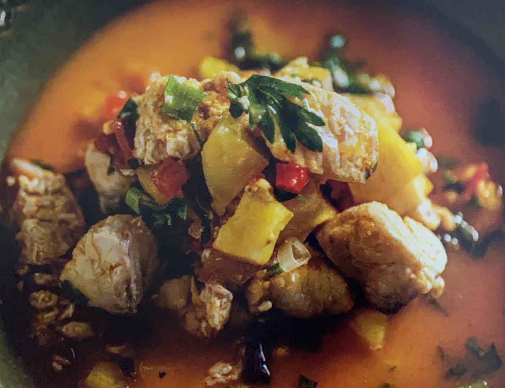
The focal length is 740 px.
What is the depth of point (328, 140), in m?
0.220
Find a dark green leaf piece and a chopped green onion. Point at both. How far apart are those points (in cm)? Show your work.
Dark green leaf piece: at (276, 110), depth ≈ 22.0 cm
Chopped green onion: at (181, 99), depth ≈ 23.0 cm
Offset across the image ≈ 3.0 cm
Depth offset = 23.0 - 22.0 = 1.0 cm
Straight-line distance = √(offset across the image² + depth offset²) = √(3.0² + 1.0²) = 3.2 cm
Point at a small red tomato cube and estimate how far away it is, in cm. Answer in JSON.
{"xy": [169, 177], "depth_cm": 22.8}
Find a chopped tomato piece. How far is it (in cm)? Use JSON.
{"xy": [124, 136], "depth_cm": 24.0}
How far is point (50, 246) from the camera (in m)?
0.238
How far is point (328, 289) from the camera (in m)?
0.231
